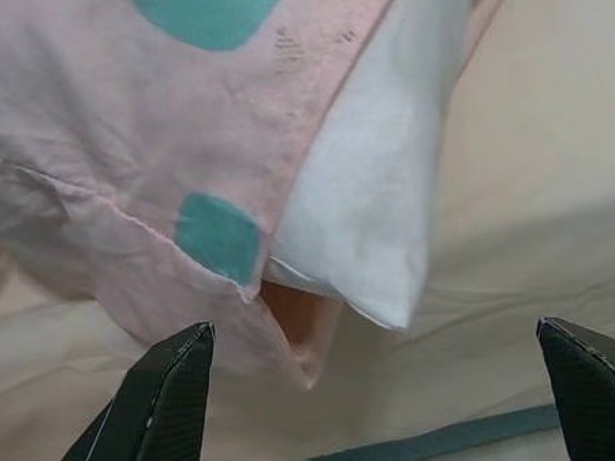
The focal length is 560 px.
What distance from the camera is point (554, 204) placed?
27.3 cm

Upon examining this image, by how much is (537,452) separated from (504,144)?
44.4cm

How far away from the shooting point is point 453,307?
0.310 metres

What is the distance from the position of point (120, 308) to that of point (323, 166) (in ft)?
0.417

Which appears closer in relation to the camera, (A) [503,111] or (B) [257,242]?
(B) [257,242]

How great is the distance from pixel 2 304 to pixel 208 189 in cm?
18.1

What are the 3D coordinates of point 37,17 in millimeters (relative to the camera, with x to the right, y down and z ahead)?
(-84, -66, 177)

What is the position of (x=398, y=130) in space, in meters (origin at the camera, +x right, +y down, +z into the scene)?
(0.027, -0.029, 0.163)

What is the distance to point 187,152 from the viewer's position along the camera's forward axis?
17.6 centimetres

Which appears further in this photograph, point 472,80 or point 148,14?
point 472,80

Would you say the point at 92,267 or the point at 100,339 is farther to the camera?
the point at 100,339

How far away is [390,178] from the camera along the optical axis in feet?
0.528

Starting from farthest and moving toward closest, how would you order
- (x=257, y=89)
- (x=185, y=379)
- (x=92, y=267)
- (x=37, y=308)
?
1. (x=37, y=308)
2. (x=92, y=267)
3. (x=257, y=89)
4. (x=185, y=379)

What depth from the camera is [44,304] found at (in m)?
0.288

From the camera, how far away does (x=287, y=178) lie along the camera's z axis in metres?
0.158

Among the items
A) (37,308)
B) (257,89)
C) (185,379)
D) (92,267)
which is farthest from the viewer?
(37,308)

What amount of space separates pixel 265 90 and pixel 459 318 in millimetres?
206

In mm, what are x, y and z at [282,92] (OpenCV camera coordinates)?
(-7, -40, 162)

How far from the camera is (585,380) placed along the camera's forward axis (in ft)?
0.303

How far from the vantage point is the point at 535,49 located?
0.320m

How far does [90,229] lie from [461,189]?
7.00 inches

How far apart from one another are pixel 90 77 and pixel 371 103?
0.296ft

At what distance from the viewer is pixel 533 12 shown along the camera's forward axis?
13.24 inches
